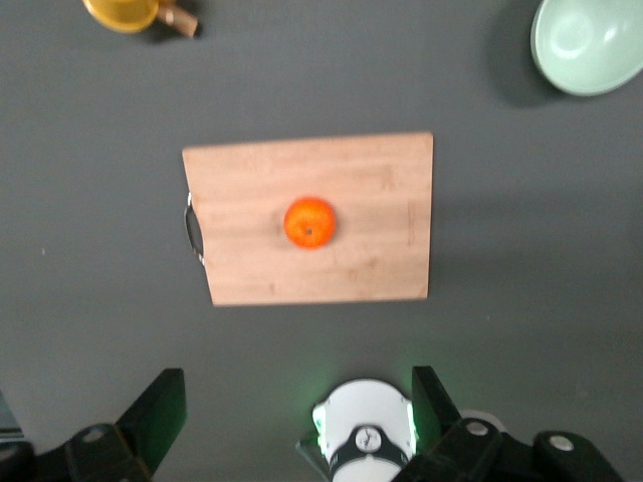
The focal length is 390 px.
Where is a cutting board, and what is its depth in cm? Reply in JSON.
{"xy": [374, 178], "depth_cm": 51.8}
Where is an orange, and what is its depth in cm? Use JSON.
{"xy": [308, 220], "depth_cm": 49.0}
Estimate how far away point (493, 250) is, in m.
0.56
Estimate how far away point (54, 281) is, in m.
0.61
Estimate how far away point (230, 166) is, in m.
0.52
